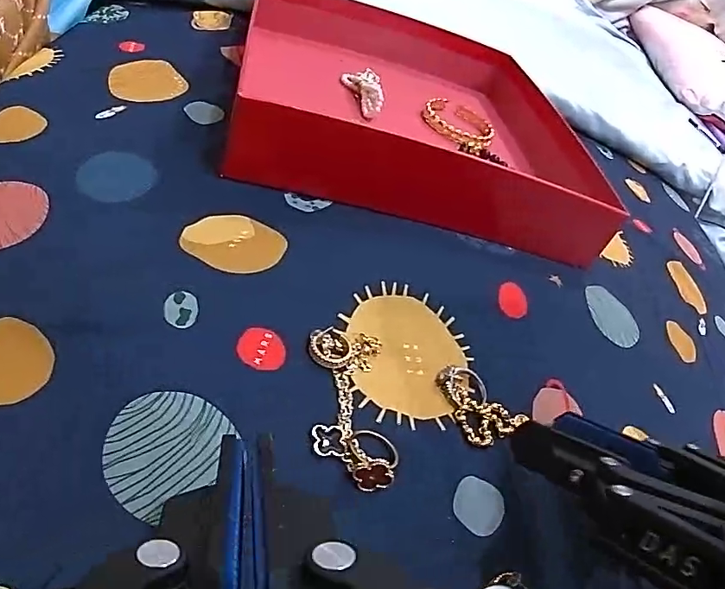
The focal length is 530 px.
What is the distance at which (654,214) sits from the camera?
1.573ft

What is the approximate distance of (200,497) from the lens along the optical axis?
0.093m

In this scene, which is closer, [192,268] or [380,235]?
[192,268]

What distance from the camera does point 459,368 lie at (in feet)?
0.761

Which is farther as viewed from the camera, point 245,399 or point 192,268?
point 192,268

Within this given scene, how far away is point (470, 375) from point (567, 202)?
12.4 centimetres

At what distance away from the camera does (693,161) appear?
58.9cm

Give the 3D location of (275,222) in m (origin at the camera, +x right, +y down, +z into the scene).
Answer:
(-0.041, -0.035, 0.251)

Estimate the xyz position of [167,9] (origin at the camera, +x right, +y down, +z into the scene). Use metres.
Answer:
(-0.161, -0.258, 0.403)

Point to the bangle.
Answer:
(459,123)

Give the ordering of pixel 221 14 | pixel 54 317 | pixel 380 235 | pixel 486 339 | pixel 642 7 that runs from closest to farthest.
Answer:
pixel 54 317, pixel 486 339, pixel 380 235, pixel 221 14, pixel 642 7

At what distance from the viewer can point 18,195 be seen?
204mm

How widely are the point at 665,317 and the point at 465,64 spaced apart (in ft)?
0.926

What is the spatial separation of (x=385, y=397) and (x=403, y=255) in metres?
0.086

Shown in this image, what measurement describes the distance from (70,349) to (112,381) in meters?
0.021

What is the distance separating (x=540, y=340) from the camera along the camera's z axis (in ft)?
0.881

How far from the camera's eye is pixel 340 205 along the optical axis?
0.280 m

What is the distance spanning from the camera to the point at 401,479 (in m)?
0.188
